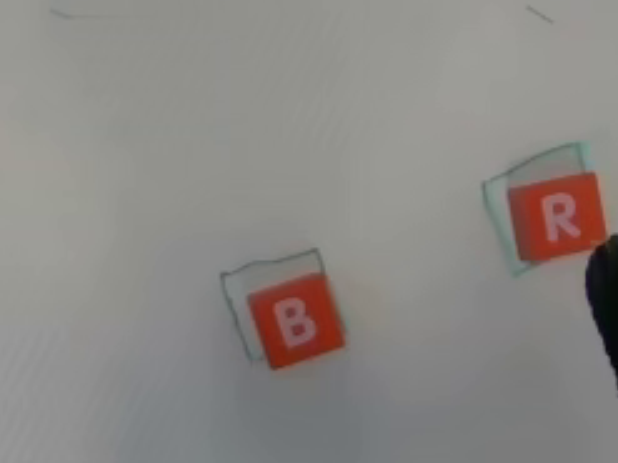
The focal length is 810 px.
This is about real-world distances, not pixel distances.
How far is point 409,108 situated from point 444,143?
0.020 metres

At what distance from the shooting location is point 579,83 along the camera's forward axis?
0.337 metres

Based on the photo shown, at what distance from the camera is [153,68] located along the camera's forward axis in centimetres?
31.2

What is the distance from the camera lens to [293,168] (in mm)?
319

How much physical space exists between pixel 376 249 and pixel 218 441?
9.8 cm

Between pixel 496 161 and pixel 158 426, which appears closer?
pixel 158 426

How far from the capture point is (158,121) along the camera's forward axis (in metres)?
0.312

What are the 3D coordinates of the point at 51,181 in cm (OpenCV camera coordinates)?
(-10.0, -1.9, 30.5)

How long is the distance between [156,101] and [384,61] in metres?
0.090

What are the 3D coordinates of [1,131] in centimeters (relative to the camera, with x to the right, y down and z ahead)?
(-11.9, -3.9, 30.3)

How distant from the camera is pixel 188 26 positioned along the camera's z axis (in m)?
0.314

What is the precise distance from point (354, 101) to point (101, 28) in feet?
0.333

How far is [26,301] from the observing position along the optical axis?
0.994 ft

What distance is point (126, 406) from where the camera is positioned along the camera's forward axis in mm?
308

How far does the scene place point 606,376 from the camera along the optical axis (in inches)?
13.29

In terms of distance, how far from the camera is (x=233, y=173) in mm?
316

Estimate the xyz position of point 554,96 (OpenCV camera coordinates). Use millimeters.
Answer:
(95, -53, 336)

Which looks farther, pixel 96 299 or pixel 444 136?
pixel 444 136

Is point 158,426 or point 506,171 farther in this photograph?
point 506,171

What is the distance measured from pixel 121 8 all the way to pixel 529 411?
226 millimetres

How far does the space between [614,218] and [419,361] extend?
0.317 ft
